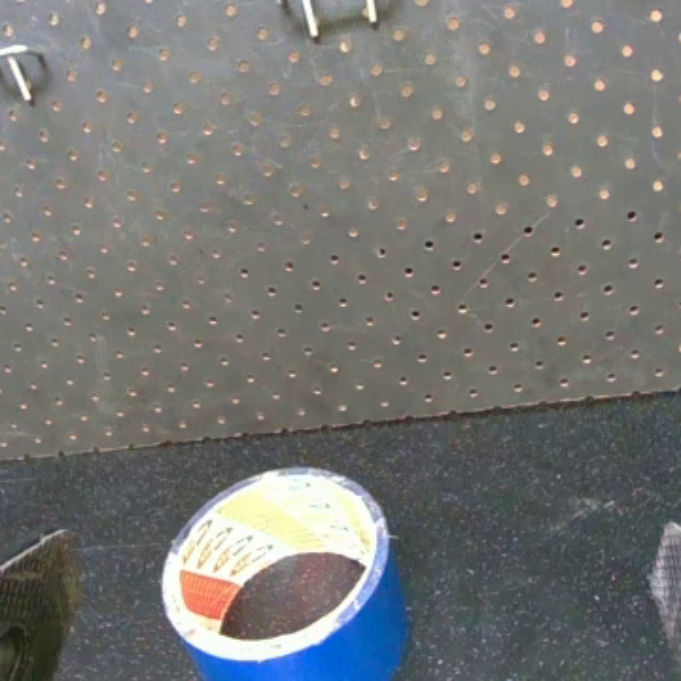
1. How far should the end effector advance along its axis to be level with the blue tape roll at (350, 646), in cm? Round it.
6 centimetres
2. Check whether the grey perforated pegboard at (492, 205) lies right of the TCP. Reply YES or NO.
YES
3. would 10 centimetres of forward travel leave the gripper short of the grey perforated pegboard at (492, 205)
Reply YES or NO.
YES
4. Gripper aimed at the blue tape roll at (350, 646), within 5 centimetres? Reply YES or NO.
NO
